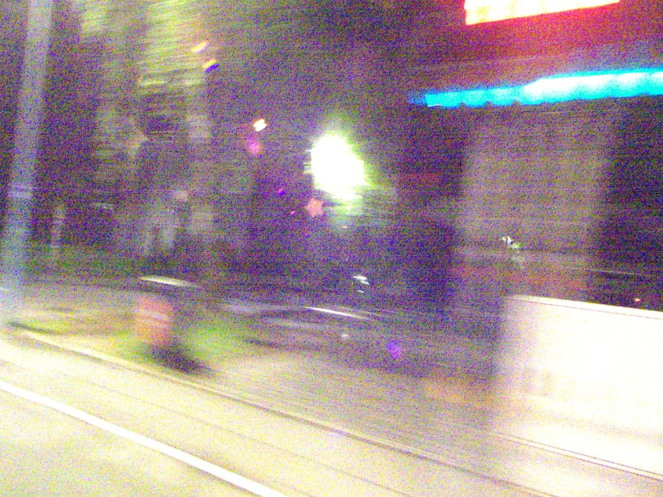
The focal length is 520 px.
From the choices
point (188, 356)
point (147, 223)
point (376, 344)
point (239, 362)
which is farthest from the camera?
point (147, 223)

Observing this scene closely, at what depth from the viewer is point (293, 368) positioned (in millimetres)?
7066

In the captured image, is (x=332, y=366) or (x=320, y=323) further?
(x=320, y=323)

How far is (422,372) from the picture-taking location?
26.6ft

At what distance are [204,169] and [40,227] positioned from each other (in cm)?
1884

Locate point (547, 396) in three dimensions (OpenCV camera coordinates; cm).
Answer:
(164, 107, 383)

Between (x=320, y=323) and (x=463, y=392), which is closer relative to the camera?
(x=463, y=392)

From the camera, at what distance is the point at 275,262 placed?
1382 inches

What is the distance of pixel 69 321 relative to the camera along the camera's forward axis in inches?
392

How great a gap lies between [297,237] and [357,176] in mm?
52090

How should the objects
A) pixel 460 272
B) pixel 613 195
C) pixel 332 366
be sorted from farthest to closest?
pixel 460 272 > pixel 613 195 > pixel 332 366

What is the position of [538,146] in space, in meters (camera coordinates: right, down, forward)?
(1.02, -0.48, 2.57)

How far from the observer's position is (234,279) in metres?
31.4

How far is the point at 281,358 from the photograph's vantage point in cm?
774

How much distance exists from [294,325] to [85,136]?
2244 centimetres

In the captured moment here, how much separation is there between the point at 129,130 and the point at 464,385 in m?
8.67

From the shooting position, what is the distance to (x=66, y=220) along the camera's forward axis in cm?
2627

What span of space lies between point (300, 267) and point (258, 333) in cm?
2714

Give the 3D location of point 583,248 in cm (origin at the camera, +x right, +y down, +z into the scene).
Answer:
(546, 1, 1123)

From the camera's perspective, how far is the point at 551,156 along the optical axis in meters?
2.63

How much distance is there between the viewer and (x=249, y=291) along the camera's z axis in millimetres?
27510

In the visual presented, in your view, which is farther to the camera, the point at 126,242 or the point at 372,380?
the point at 126,242

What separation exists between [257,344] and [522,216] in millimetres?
7161
